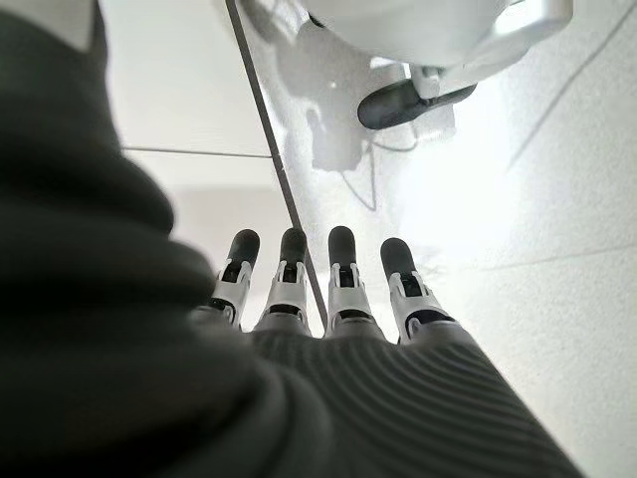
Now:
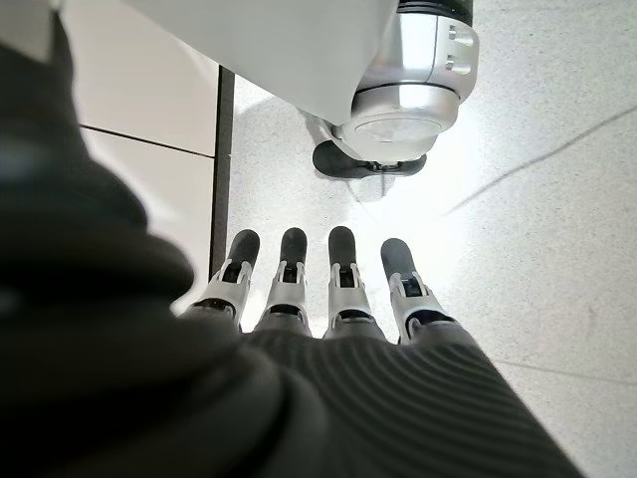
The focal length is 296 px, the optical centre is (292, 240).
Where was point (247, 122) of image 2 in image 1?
[285, 116]
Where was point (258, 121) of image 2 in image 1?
[295, 110]
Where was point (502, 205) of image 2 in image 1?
[574, 87]
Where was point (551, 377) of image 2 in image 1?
out of view
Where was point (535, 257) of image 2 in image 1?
[629, 125]
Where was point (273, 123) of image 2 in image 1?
[310, 106]
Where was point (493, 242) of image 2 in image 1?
[579, 127]
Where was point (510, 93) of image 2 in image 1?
out of view
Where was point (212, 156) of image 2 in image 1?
[269, 156]
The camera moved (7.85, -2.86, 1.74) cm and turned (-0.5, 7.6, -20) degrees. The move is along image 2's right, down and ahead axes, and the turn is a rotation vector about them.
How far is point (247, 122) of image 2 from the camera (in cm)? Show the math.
In image 1: (285, 116)
Lens distortion: small
Without the rotation = (285, 116) rotated by (0.5, -7.6, 20) degrees = (290, 111)
Disparity in x = 290 - 247 = 43 px
Pixels from centre = 290 - 292 = -2 px
Depth = (focal length * move right - pixels from centre * move ahead) / disparity = (296 * 7.85 - (-2) * 1.74) / 43 = (2323.6 - (-3.48)) / 43 = 2327.08 / 43 = 54.1 cm
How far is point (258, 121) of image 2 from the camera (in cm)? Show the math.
In image 1: (295, 110)
Lens distortion: small
Without the rotation = (295, 110) rotated by (0.5, -7.6, 20) degrees = (301, 109)
Disparity in x = 301 - 258 = 43 px
Pixels from centre = 301 - 292 = 9 px
Depth = (focal length * move right - pixels from centre * move ahead) / disparity = (296 * 7.85 - 9 * 1.74) / 43 = (2323.6 - 15.66) / 43 = 2307.94 / 43 = 53.7 cm
